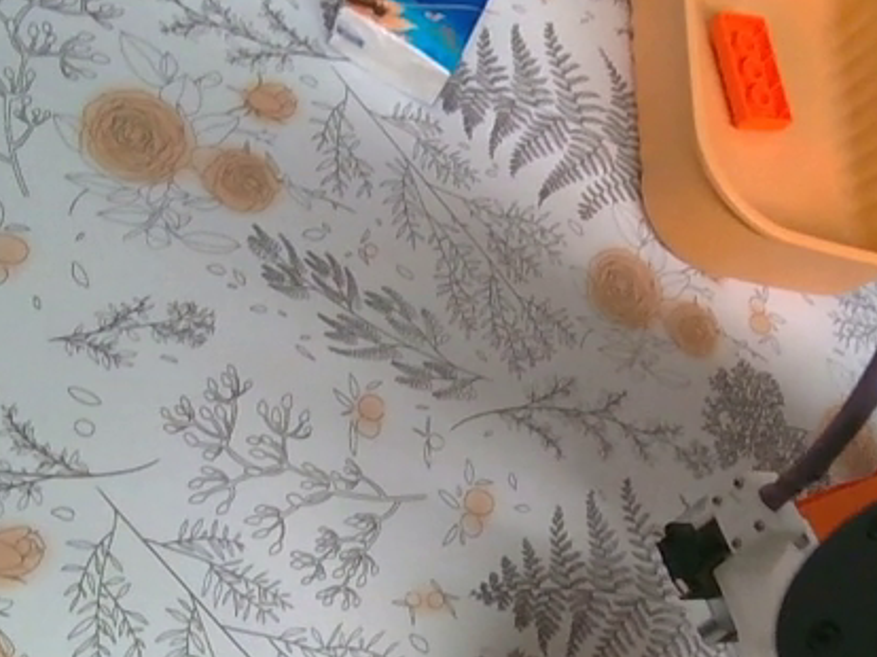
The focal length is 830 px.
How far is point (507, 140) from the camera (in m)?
0.382
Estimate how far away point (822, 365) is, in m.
0.431
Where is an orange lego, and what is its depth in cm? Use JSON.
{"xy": [748, 66], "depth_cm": 43.3}
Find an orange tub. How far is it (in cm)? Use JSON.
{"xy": [833, 202], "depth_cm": 45.5}
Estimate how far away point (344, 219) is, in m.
0.342
